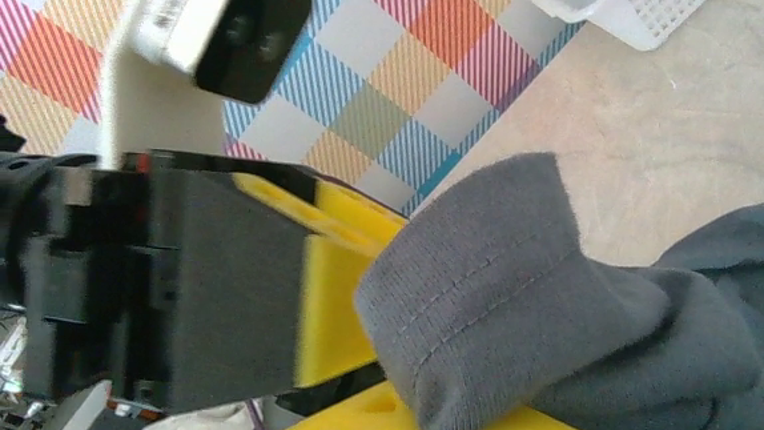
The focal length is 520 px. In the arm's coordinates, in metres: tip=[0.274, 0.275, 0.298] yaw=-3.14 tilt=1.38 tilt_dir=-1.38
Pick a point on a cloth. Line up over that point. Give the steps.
Cloth: at (454, 290)
Where the gripper would land: below the picture
Offset right in the picture ≈ 0.024 m
Offset up in the picture ≈ 0.001 m
Picture right, in the arm's axes = (cos(yaw), sin(yaw)) = (cos(-3.14), sin(-3.14)) = (-1.000, -0.002)
Picture up, in the arm's axes = (-sin(yaw), cos(yaw)) = (0.002, -1.000)
Move = offset right · picture right + offset up · picture up = 0.024 · (-1.000, -0.002) + 0.001 · (0.002, -1.000) = (-0.024, -0.001) m
Target = tip + move = (0.274, 0.275) + (-0.024, -0.001) = (0.250, 0.274) m
Length of the move = √((-0.024)² + (-0.001)²) = 0.024 m
Lined up already (within 0.02 m)? 0.024 ≥ 0.02, so no
